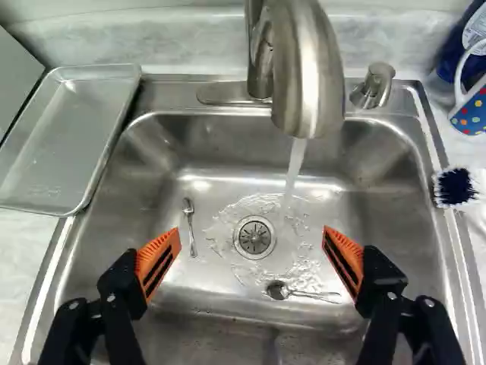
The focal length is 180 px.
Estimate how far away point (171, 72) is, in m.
0.362
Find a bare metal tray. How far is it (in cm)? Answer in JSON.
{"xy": [55, 151], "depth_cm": 30.9}
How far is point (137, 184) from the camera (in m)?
0.355
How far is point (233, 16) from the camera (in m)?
0.290
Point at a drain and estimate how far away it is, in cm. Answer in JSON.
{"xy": [254, 235], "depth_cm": 45.6}
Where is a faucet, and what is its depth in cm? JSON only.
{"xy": [294, 65], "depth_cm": 10.9}
